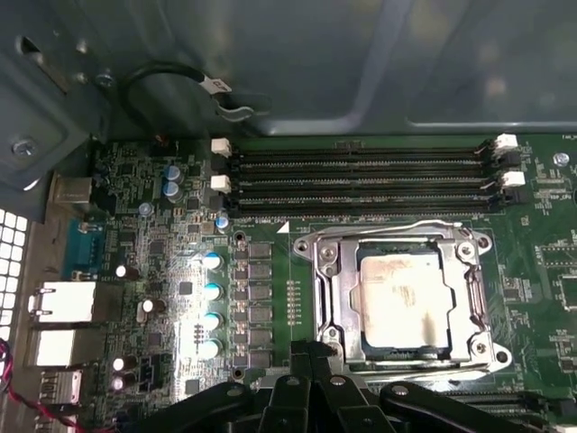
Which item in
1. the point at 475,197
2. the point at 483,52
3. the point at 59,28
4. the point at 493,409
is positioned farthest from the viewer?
the point at 475,197

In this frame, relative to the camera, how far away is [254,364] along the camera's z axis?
0.168 m

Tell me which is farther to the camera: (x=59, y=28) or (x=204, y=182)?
(x=204, y=182)

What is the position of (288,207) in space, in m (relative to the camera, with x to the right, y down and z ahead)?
(0.001, -0.007, 0.189)

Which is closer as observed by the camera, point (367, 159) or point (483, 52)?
point (483, 52)

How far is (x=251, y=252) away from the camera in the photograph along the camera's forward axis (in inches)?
7.04

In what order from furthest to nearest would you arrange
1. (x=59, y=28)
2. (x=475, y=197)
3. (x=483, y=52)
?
(x=475, y=197) > (x=483, y=52) > (x=59, y=28)

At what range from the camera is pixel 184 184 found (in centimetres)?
19.3

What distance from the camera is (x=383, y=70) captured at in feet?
0.503

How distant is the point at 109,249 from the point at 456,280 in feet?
0.574

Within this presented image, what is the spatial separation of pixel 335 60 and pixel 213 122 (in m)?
0.072

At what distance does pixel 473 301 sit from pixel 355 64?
124mm

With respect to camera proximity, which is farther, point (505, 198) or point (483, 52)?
point (505, 198)

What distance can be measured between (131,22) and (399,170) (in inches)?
5.57

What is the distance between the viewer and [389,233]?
0.606 feet

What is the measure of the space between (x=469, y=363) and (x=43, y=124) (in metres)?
0.205

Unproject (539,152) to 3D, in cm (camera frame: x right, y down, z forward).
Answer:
(14.3, -3.9, 19.9)

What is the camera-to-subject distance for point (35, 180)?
145mm

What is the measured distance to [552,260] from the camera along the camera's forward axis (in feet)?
0.602

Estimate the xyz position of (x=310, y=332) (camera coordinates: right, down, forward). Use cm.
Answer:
(1.2, 5.4, 17.4)

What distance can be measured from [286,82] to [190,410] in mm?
135

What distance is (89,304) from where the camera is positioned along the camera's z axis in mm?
149

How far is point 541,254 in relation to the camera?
184 mm
